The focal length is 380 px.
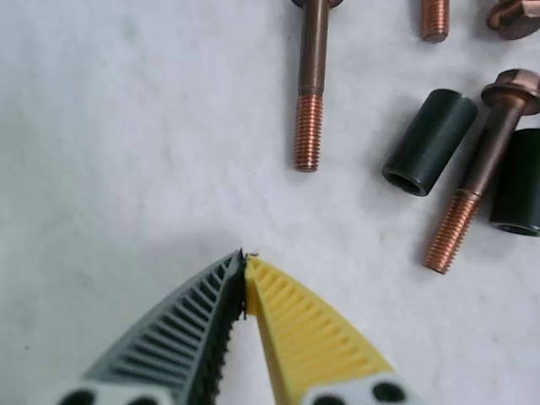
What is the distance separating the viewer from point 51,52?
15.6cm

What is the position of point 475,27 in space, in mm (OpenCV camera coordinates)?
(80, -68, 149)

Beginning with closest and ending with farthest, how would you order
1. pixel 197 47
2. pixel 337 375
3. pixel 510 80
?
pixel 337 375, pixel 510 80, pixel 197 47

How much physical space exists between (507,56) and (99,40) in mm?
161

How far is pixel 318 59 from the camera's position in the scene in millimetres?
141

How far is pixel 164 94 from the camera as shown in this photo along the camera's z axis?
152 mm

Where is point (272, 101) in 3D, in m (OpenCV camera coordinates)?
(0.001, -0.040, 0.149)

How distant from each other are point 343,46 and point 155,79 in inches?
2.98

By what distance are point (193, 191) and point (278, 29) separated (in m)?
0.07

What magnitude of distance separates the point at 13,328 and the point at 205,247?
0.255 ft

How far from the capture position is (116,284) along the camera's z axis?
14.3 centimetres

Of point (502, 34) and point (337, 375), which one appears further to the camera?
point (502, 34)

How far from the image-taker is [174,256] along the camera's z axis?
0.14 metres

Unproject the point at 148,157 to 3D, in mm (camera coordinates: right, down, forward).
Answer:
(-48, -18, 149)

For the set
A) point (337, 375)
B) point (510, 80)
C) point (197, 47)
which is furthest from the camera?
point (197, 47)

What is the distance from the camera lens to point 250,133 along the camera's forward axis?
0.15 m

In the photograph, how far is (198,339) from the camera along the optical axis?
8.8 centimetres

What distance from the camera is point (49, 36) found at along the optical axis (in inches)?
6.20

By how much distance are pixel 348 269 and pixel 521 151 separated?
2.80 inches

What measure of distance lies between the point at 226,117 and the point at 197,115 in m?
0.01

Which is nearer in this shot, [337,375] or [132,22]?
[337,375]

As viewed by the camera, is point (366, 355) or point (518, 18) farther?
point (518, 18)

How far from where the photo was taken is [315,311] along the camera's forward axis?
98mm
